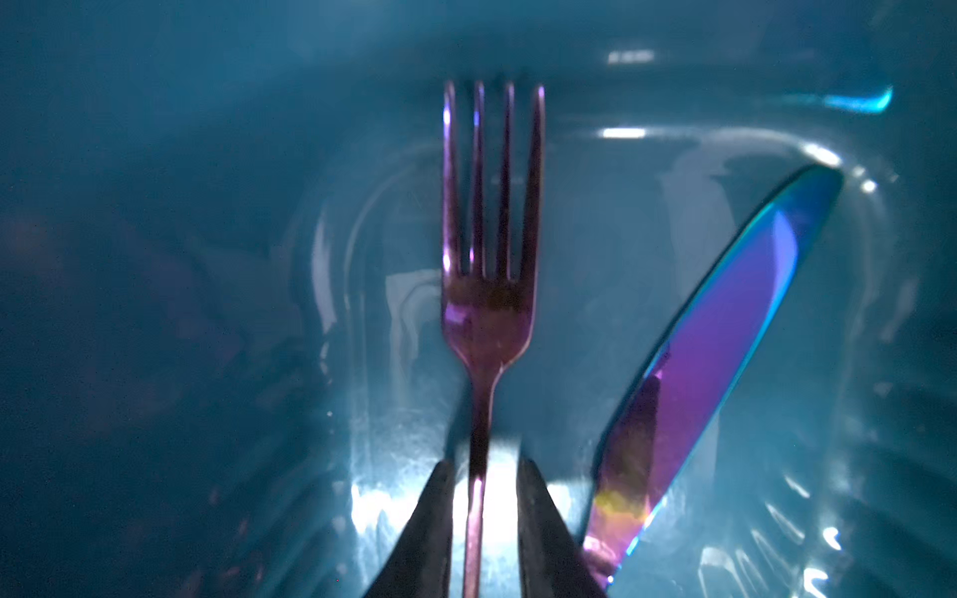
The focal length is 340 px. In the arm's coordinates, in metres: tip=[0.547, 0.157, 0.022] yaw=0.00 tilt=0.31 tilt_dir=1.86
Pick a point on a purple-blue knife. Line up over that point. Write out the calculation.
Purple-blue knife: at (714, 352)
Spot straight below the gripper: (480, 479)
Error right in the image: about 0.057 m
Error up in the image: about 0.037 m
Image right, in the arm's axes = (cos(yaw), sin(yaw)) = (cos(0.00), sin(0.00)) = (1.000, 0.000)
Image up, in the arm's axes = (-sin(yaw), cos(yaw)) = (0.000, 1.000)
Move = error right * image right + error up * image up = 0.057 * (1.000, 0.000) + 0.037 * (0.000, 1.000) = (0.057, 0.037) m
Goal = tip + move = (0.547, 0.157) + (0.057, 0.037) = (0.604, 0.194) m
Distance to move = sqrt(0.057^2 + 0.037^2) = 0.068 m
Lined up already (within 0.02 m)? 0.068 >= 0.02, so no
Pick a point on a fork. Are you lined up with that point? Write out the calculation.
Fork: at (487, 310)
Spot straight below the gripper: (480, 479)
Error right in the image: about 0.002 m
Error up in the image: about 0.047 m
Image right, in the arm's axes = (cos(yaw), sin(yaw)) = (cos(0.00), sin(0.00)) = (1.000, 0.000)
Image up, in the arm's axes = (-sin(yaw), cos(yaw)) = (0.000, 1.000)
Move = error right * image right + error up * image up = 0.002 * (1.000, 0.000) + 0.047 * (0.000, 1.000) = (0.002, 0.047) m
Goal = tip + move = (0.547, 0.157) + (0.002, 0.047) = (0.549, 0.204) m
Distance to move = sqrt(0.002^2 + 0.047^2) = 0.047 m
Lined up (within 0.02 m)? 0.047 >= 0.02, so no
